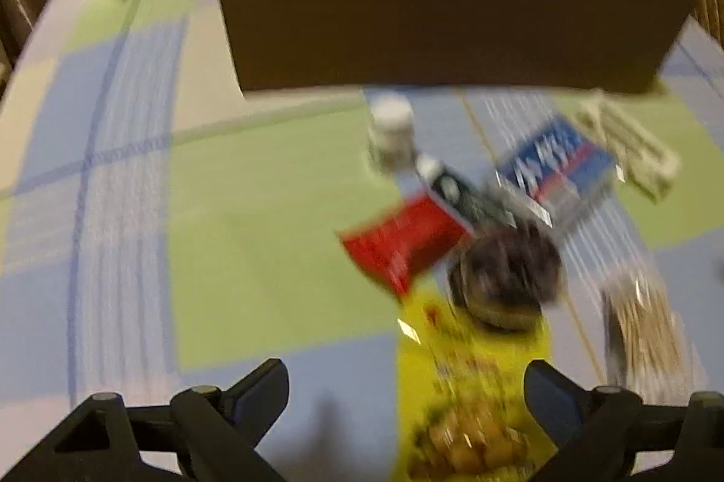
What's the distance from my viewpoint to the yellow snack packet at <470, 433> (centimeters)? Close to 19.4 cm.
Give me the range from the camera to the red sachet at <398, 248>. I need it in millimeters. Roughly 232 mm from the viewpoint.
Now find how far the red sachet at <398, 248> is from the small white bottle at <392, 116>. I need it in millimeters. Around 79 mm, point to point.
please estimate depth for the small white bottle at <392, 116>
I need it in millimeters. About 252 mm from the camera.
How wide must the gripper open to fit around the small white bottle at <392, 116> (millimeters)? 26 mm, roughly.
